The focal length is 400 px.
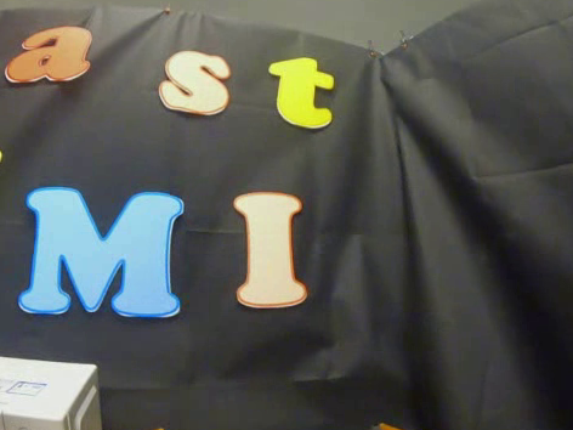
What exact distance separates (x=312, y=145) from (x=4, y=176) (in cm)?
77.6

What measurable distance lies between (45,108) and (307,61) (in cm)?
76.2

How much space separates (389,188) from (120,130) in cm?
70.0

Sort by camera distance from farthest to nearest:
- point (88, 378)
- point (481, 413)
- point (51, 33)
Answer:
point (51, 33) > point (481, 413) > point (88, 378)

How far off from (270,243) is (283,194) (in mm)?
144

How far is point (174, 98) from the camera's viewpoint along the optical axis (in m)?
0.926

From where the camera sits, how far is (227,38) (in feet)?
3.479

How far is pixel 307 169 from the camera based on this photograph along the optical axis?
1002mm

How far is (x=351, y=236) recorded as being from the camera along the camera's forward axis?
96.7 cm

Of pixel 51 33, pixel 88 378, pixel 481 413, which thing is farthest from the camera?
pixel 51 33

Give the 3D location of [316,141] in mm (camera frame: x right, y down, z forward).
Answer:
(81, -229, 1043)

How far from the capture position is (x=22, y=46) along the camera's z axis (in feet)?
2.637

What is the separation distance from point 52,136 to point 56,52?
312 millimetres

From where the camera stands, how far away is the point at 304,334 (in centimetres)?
84.4

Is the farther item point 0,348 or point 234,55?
point 234,55

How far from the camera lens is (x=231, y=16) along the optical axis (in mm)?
1190

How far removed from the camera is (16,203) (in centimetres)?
70.6

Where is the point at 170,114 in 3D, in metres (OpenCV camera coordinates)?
(-0.281, -0.289, 0.909)

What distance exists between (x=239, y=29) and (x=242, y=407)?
3.894 ft

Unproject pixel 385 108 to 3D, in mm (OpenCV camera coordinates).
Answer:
(299, -374, 1126)

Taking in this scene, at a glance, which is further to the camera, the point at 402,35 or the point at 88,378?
the point at 402,35

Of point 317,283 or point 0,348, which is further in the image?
point 317,283

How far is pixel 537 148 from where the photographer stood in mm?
723
